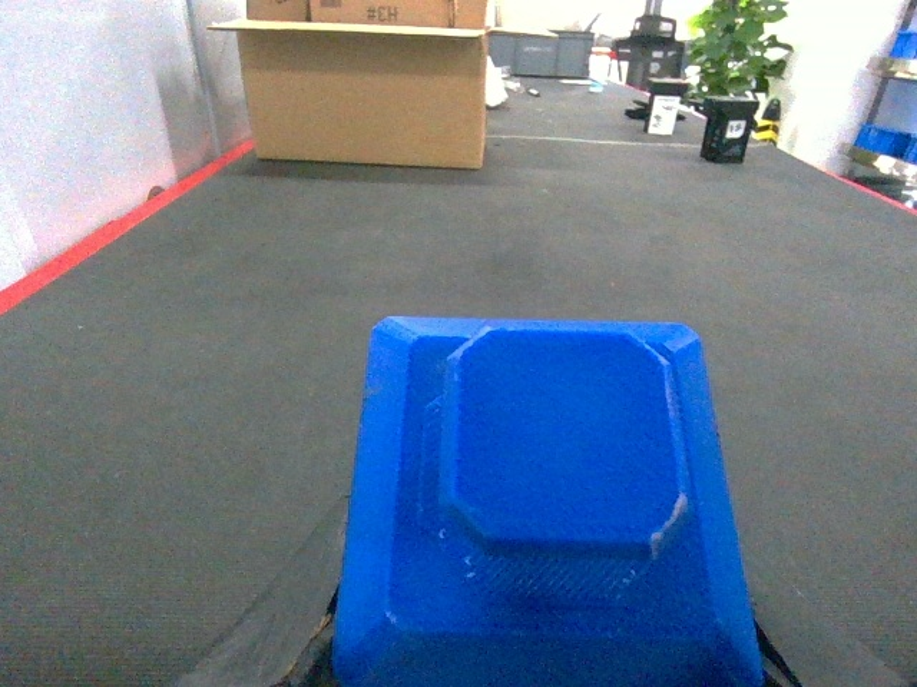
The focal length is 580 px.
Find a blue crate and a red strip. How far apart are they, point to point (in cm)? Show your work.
Blue crate: at (542, 537), depth: about 6.0 cm
Red strip: at (109, 232), depth: about 82.4 cm
Offset in the image plane: about 56.1 cm
Depth offset = 82.4 - 6.0 = 76.4 cm
Total distance = sqrt(offset in the image plane^2 + depth offset^2) = sqrt(56.1^2 + 76.4^2) = 94.8 cm
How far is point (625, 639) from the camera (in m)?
0.061
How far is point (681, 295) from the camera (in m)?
0.690
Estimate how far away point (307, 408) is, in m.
0.472
